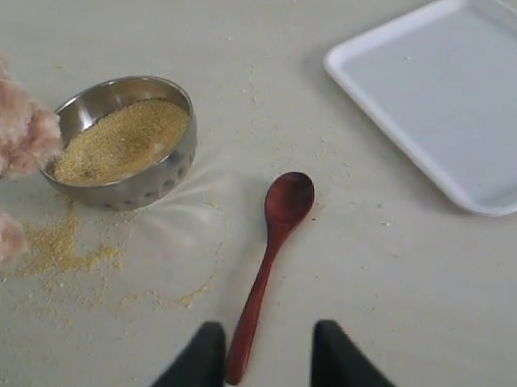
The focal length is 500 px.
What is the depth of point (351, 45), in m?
0.53
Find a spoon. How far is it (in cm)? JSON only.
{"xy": [290, 196], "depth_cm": 41.5}
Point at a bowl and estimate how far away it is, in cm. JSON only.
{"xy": [145, 187], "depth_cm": 39.8}
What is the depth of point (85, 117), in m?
0.47
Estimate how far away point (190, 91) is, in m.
0.54
